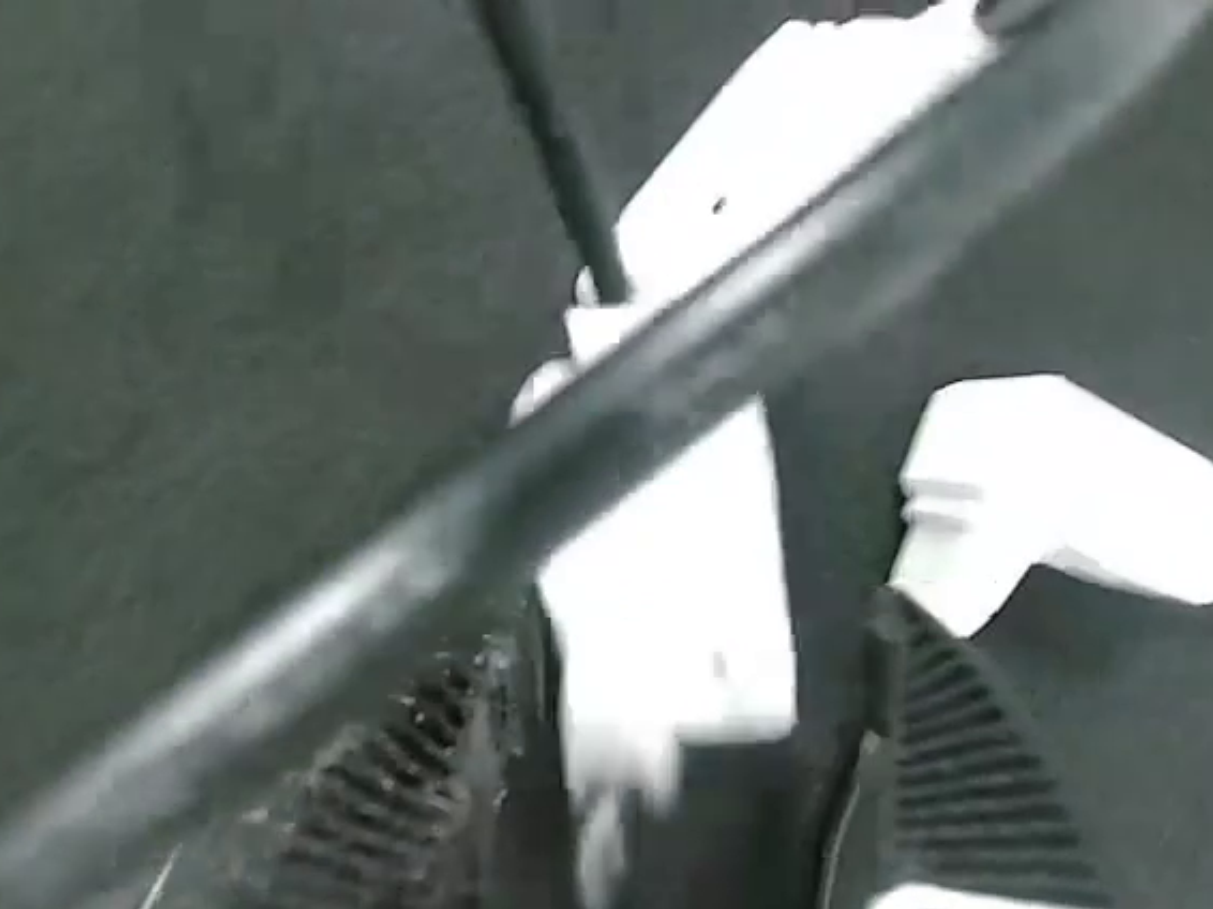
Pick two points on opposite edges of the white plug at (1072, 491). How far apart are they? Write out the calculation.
Real size ≈ 3.4 cm
Edges: (1057, 375), (1084, 577)
Size in pixels = √((1084 - 1057)² + (577 - 375)²) = 204 px
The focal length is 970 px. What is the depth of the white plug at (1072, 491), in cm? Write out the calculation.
Distance from the camera = focal length × real size / size in pixels = 970 × 3.4 / 204 = 16.2 cm
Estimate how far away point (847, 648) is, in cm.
16.4
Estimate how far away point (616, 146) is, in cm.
15.4
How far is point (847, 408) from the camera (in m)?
0.166
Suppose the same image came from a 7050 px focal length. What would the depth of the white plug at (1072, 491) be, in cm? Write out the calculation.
Distance from the camera = focal length × real size / size in pixels = 7050 × 3.4 / 204 = 117.5 cm
